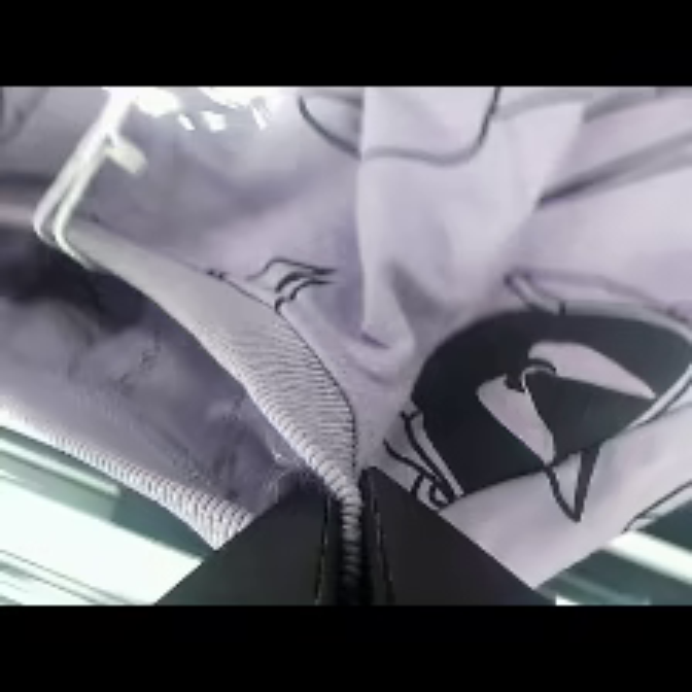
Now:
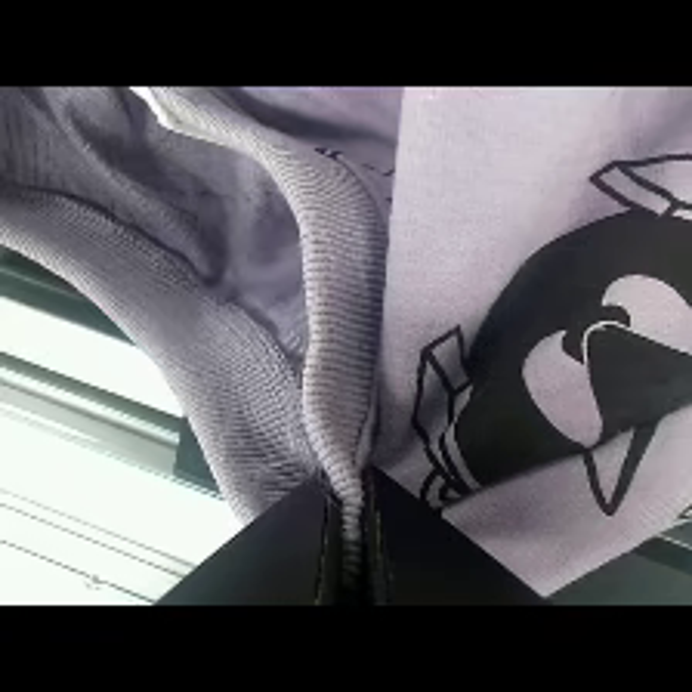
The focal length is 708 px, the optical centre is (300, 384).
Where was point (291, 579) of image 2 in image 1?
on the gripper
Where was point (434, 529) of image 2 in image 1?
on the gripper
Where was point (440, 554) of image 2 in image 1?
on the gripper
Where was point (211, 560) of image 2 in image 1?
on the gripper
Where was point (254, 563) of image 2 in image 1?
on the gripper
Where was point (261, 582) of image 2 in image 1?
on the gripper
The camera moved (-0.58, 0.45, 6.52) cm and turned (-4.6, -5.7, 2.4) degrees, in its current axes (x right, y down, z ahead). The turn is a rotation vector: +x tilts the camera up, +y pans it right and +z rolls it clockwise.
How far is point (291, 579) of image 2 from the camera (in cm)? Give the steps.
Match in image 1: it moves with the camera, so can't triangulate
Depth by eye ≈ 10.7 cm
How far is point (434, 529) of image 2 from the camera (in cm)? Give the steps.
Match in image 1: it moves with the camera, so can't triangulate
Depth by eye ≈ 12.7 cm
